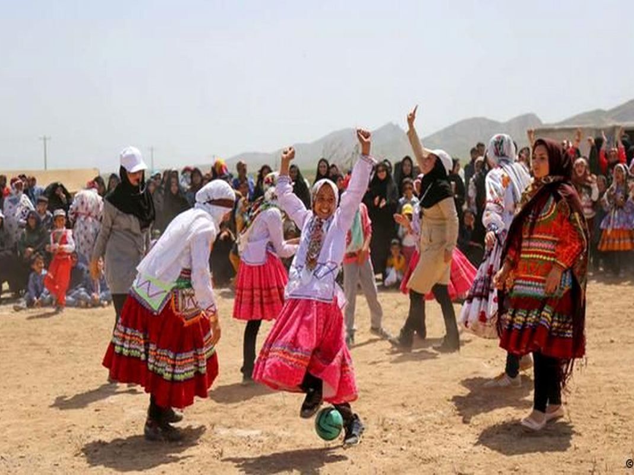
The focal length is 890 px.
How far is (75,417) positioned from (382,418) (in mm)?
2514

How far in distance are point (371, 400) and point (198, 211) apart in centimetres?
220

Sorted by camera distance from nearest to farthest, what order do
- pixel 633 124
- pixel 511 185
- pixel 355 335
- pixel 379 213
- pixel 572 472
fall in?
pixel 572 472
pixel 511 185
pixel 355 335
pixel 379 213
pixel 633 124

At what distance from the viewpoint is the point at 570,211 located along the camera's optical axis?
5805mm

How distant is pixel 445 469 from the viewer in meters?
5.45

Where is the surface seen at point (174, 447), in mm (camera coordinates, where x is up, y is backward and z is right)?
(-1465, -6178, -988)

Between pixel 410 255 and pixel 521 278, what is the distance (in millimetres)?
7861

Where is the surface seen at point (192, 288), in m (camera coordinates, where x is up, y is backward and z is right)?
(-0.35, -6.09, -0.86)

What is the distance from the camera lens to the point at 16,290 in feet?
47.1

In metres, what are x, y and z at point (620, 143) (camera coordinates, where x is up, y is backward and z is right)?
(1.69, -16.01, 5.44)

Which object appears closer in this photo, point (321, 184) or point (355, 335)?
point (321, 184)

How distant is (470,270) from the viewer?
380 inches

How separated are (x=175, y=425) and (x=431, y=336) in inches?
160

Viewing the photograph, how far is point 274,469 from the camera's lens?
557 cm

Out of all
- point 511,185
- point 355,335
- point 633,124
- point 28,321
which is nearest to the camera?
point 511,185

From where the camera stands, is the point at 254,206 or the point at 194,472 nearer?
the point at 194,472

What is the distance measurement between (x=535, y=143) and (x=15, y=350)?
6746mm

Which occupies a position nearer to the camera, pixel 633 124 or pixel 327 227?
pixel 327 227

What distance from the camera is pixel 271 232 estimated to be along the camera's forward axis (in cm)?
771

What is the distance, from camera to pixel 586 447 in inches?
224

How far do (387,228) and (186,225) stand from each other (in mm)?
9093

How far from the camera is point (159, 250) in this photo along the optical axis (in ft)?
19.8

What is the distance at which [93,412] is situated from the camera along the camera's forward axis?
7.28 meters
